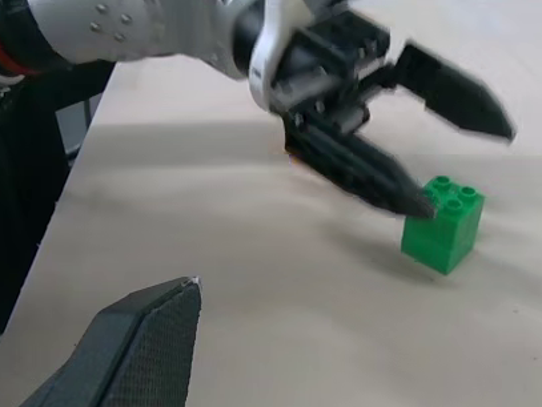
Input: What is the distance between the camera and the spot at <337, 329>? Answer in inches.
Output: Roughly 9 inches from the viewpoint.
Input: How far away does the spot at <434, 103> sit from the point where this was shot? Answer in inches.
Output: About 11 inches.
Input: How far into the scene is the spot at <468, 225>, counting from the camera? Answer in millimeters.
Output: The spot at <468, 225> sits about 258 millimeters away.
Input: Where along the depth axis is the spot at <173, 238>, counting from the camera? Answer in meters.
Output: Its depth is about 0.30 meters.
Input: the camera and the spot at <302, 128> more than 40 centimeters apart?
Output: No.
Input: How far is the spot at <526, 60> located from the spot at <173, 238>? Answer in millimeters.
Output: Around 376 millimeters.
